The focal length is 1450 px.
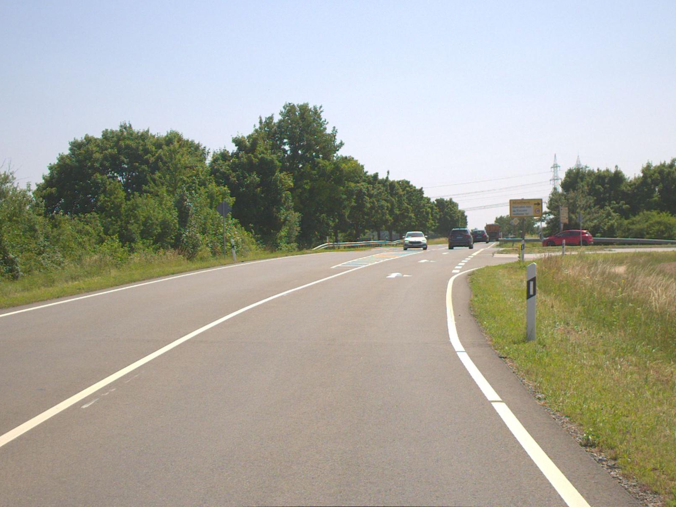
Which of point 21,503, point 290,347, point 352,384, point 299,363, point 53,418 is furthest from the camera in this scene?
point 290,347

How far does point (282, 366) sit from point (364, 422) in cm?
452

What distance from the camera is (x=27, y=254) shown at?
41109mm

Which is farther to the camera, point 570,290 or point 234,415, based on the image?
point 570,290

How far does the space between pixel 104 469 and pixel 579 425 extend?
411 cm

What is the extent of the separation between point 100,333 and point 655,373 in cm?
831

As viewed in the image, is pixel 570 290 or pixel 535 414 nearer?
pixel 535 414

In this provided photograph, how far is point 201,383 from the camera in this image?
14.2 metres

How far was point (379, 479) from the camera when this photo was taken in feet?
29.1

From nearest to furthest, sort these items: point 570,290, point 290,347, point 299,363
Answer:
1. point 299,363
2. point 290,347
3. point 570,290

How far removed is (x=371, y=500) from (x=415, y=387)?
228 inches

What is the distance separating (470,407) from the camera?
12.6 meters

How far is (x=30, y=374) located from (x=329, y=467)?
634 cm

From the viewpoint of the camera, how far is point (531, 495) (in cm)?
827

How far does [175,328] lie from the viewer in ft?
70.6

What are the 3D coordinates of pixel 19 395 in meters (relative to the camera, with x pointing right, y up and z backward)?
(-2.88, -1.27, -13.12)

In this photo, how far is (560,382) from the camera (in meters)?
14.4

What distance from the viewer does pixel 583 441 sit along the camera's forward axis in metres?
10.6

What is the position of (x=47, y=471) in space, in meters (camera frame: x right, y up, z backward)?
(-1.82, -1.36, -9.09)

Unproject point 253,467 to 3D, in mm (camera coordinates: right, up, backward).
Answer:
(-538, -1353, -9242)

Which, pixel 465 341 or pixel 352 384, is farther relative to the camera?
pixel 465 341

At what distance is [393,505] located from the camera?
7.98 metres

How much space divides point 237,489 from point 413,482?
1063 millimetres
